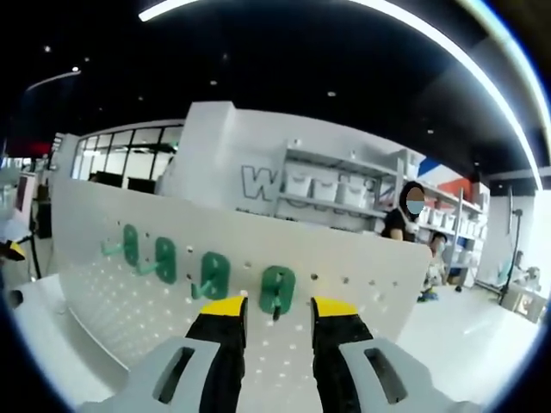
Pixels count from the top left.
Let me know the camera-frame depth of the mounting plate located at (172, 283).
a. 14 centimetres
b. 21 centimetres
a
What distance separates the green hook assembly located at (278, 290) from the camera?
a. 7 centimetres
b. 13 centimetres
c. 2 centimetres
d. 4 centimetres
b
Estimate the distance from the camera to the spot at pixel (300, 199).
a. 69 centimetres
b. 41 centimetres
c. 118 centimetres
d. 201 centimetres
d
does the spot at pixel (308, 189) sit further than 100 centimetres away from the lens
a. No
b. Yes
b
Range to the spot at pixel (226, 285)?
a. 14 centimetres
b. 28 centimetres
a
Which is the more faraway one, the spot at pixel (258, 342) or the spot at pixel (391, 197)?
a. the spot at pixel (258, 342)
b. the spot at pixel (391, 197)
b
